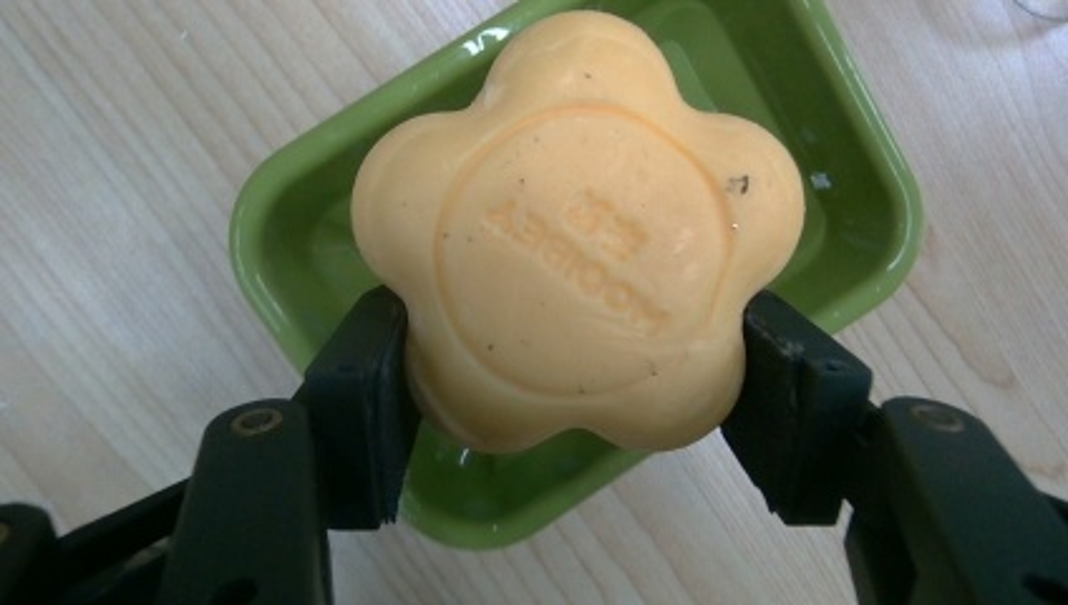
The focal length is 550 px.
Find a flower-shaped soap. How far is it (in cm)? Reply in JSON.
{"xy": [580, 210], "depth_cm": 6.5}
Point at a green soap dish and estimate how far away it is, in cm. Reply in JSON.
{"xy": [759, 56], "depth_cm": 11.3}
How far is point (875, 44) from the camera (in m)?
0.14
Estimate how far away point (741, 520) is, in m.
0.15
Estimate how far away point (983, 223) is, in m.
0.15
